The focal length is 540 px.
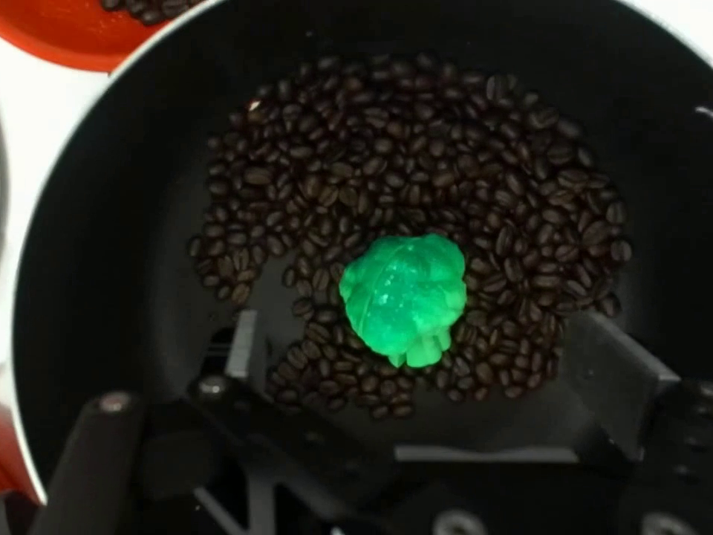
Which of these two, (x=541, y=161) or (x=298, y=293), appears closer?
(x=541, y=161)

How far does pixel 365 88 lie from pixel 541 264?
11.2 centimetres

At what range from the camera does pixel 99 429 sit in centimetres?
9.5

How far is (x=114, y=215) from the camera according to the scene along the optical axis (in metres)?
0.212

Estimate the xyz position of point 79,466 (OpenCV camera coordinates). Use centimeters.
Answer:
(-4.6, 3.3, 8.7)

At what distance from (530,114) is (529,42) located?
46 millimetres

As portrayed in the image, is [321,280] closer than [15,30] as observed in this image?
No

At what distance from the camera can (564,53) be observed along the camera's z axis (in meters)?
0.189

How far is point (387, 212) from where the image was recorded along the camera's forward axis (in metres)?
0.257

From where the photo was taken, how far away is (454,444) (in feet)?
0.917

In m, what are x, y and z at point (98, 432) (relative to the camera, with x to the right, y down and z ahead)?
(-0.047, 0.030, 0.095)

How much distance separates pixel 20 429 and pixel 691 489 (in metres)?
0.184

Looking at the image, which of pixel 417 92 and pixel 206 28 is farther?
pixel 417 92

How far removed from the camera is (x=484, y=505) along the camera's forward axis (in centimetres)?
8.7

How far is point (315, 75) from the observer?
238 millimetres

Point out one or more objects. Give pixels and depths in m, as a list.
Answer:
- black pot (86, 244): 0.197 m

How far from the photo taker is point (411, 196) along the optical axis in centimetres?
25.2

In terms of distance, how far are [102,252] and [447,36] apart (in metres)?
0.161
